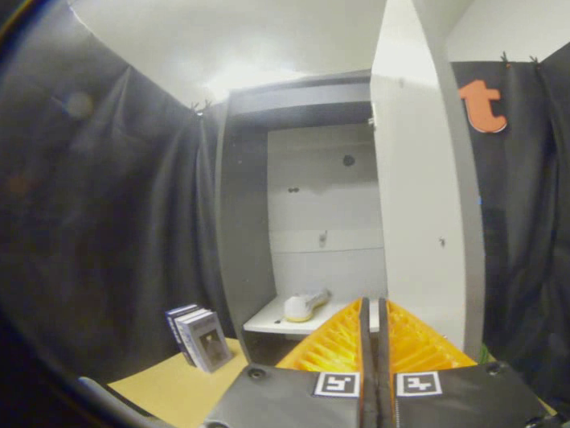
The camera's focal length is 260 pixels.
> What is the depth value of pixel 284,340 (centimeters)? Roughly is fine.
75 cm
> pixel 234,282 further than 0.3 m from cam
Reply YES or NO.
YES
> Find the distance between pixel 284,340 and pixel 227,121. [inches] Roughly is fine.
28 in
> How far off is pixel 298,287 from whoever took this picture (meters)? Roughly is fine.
0.79 m
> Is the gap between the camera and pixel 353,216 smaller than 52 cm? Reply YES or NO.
NO
